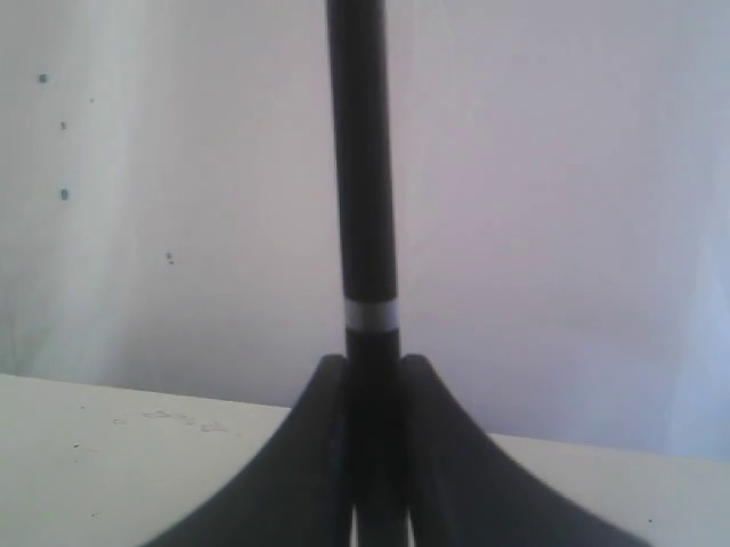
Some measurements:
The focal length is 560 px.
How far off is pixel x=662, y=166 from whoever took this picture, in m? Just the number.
0.450
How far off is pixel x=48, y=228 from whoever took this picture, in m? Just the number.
0.556
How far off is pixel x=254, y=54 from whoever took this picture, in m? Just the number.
0.459
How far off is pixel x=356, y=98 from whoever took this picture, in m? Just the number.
0.088
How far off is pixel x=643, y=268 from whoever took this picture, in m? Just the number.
0.479
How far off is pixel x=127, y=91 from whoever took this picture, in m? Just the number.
0.493
